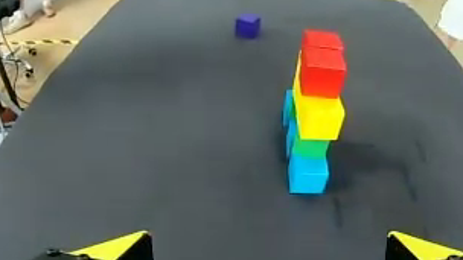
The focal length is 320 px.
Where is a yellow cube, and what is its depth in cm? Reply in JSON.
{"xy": [320, 116], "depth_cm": 25.0}
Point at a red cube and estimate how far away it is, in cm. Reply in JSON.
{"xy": [323, 66], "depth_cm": 23.9}
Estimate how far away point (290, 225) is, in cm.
26.4
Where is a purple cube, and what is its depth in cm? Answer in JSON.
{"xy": [249, 25], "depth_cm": 48.5}
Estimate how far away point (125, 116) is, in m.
0.336
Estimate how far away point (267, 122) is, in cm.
35.7
